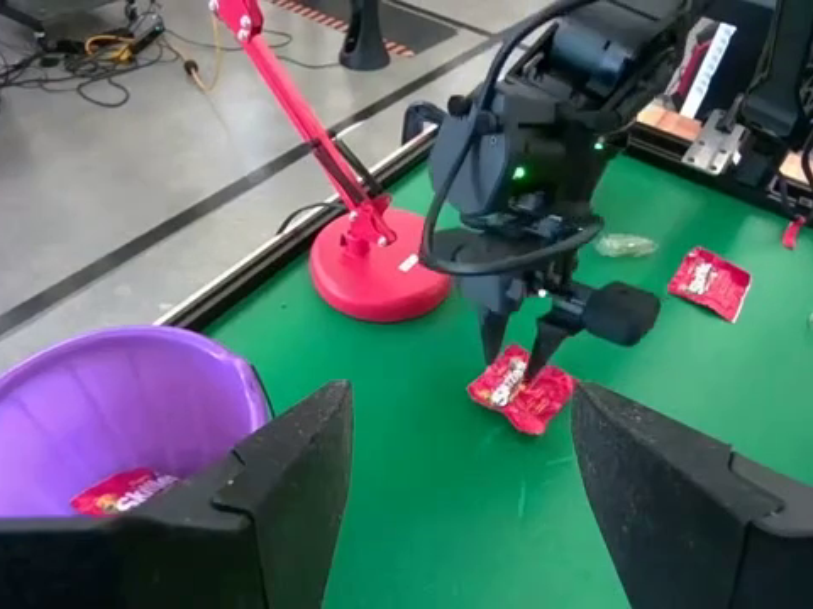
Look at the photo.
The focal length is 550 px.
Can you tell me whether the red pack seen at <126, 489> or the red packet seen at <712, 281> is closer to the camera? The red pack
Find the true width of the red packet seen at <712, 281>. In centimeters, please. 7 cm
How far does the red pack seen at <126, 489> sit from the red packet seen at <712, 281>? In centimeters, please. 58 cm
